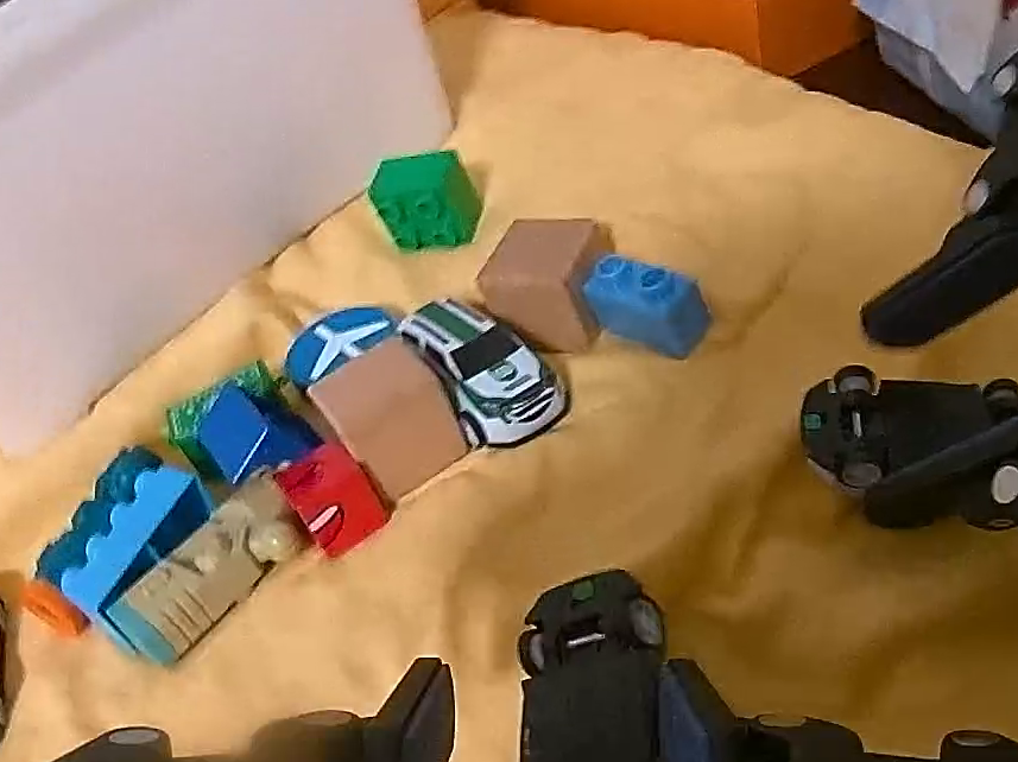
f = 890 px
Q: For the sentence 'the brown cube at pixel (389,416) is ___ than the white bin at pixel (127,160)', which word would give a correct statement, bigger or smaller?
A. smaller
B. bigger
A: A. smaller
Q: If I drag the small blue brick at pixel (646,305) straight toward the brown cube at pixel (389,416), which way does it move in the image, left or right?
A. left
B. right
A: A. left
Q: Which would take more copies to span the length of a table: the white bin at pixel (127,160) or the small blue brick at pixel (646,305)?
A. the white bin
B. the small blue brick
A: B. the small blue brick
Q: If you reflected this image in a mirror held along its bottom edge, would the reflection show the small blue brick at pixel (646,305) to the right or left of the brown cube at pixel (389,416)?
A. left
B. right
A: B. right
